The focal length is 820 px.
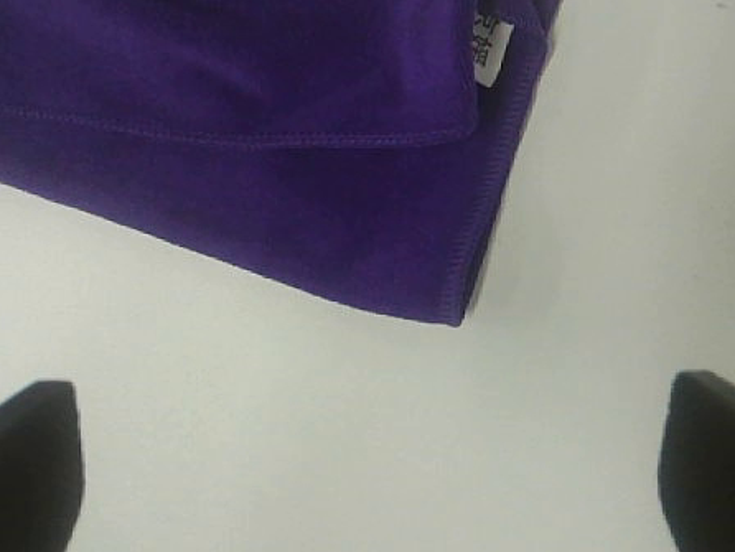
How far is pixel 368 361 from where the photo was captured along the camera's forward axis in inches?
11.95

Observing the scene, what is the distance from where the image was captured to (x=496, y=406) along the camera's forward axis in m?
0.30

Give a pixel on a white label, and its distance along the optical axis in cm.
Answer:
[486, 43], 28.3 cm

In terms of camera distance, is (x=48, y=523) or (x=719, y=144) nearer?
(x=48, y=523)

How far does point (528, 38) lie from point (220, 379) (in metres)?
0.17

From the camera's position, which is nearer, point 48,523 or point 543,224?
point 48,523

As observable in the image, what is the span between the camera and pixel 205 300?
30.8cm

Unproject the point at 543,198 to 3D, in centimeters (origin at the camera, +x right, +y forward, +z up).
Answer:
(6.2, 29.0, 2.7)

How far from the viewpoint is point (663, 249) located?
0.29 metres

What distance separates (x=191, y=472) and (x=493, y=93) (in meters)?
0.18

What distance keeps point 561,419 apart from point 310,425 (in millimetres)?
91

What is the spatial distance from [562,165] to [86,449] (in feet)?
0.68

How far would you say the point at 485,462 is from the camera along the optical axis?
0.994ft

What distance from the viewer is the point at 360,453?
1.010ft

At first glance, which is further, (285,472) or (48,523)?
(285,472)

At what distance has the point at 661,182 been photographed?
0.28 metres

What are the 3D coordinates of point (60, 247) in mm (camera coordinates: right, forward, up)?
(-116, 313, 11)

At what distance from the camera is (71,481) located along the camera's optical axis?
119 mm
